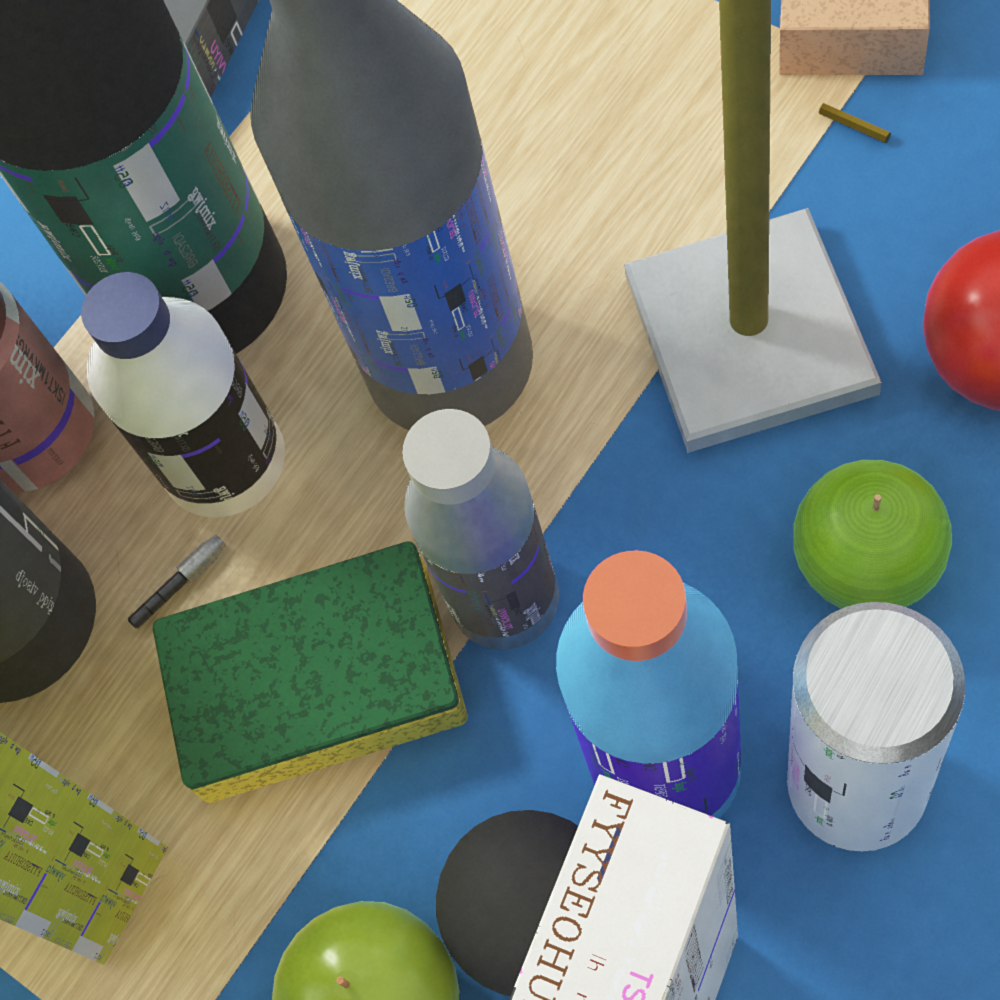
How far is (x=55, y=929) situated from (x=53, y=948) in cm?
6.2

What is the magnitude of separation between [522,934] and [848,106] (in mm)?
413

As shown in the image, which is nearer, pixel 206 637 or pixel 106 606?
pixel 206 637

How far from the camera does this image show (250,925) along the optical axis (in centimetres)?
65.5

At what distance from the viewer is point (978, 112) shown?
2.495 feet

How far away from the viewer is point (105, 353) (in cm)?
63.4

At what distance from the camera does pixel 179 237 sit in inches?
26.73

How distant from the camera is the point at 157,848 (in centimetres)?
66.2

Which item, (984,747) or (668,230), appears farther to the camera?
(668,230)

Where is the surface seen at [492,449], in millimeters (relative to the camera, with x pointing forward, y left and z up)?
(572, 3, 17)

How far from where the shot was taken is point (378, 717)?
0.651 metres

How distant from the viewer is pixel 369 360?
2.239 feet

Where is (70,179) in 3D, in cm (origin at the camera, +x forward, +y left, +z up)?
(62.8, 16.1, 12.0)

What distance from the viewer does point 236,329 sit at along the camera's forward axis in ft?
2.457

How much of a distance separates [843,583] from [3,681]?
1.117ft

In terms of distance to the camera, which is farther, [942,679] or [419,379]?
[419,379]

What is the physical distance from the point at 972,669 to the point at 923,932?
105 mm
